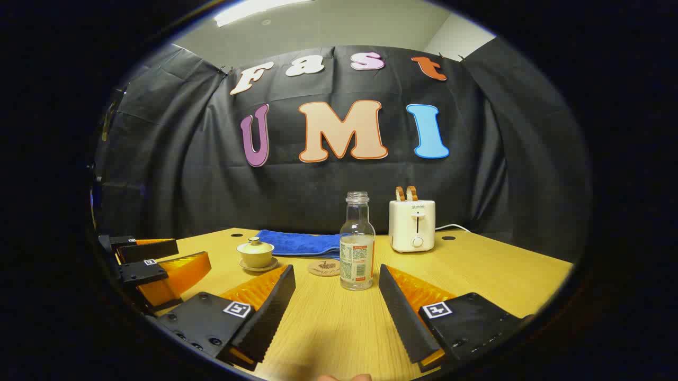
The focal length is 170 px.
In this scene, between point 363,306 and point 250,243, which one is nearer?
point 363,306

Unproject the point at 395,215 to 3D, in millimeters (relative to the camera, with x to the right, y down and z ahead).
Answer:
(165, 70, 481)

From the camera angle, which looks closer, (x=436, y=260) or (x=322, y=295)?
(x=322, y=295)

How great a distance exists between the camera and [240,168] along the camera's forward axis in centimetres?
73.2

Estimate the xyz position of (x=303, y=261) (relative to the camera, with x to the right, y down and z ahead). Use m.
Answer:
(-0.098, 0.207, 0.419)

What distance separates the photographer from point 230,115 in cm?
74.5

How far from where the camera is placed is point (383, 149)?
65.3cm

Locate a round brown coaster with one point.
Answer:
(323, 267)

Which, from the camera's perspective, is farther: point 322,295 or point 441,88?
point 441,88

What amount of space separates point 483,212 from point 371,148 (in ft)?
2.14

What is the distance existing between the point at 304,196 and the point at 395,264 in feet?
1.58

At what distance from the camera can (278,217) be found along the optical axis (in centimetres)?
74.7

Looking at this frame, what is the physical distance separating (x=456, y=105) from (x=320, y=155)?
0.77 m

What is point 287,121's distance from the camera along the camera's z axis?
0.70 m

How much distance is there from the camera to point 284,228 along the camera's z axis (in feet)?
2.50

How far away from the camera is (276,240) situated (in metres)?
0.51

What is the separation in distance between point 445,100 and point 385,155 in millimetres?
517

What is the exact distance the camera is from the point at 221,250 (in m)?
0.44

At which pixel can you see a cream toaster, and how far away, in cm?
(411, 225), 44.3 cm

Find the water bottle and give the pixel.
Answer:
(357,243)
